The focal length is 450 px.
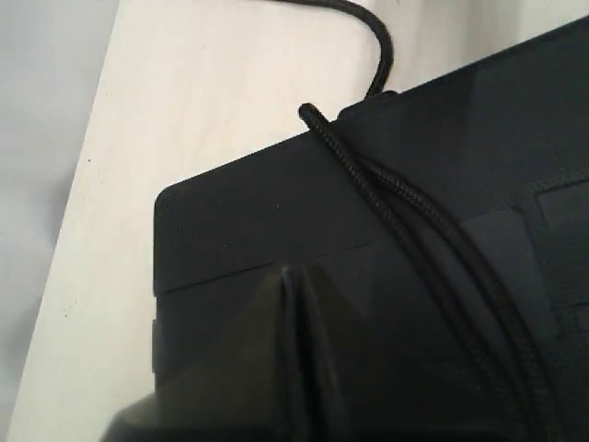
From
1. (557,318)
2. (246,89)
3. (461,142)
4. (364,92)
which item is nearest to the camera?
(557,318)

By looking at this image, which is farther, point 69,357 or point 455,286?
point 69,357

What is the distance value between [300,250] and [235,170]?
0.195 ft

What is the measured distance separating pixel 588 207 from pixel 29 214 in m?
0.43

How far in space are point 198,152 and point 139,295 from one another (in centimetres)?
12.2

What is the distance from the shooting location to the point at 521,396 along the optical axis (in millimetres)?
141

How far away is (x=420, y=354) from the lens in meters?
0.16

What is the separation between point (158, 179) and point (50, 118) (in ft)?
0.47

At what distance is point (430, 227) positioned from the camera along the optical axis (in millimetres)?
169

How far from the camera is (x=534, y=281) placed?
147 millimetres

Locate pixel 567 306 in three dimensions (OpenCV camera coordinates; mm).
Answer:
(84, 33, 141)

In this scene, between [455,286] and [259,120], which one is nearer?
[455,286]

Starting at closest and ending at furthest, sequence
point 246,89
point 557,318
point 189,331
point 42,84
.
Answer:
point 557,318 < point 189,331 < point 246,89 < point 42,84

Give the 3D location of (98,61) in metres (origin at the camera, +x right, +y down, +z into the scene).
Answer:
(-0.198, -0.141, 0.464)

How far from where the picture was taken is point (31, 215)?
42.0 centimetres

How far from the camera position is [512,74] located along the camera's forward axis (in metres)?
0.17

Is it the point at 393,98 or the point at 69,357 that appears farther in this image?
the point at 69,357

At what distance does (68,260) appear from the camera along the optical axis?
1.389 feet

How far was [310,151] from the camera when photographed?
8.14 inches

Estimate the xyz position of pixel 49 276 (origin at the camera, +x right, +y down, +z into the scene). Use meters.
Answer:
(-0.230, 0.072, 0.432)

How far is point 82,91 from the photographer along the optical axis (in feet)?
1.49

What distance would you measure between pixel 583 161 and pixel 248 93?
0.24 meters

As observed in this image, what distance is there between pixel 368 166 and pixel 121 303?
0.27 metres
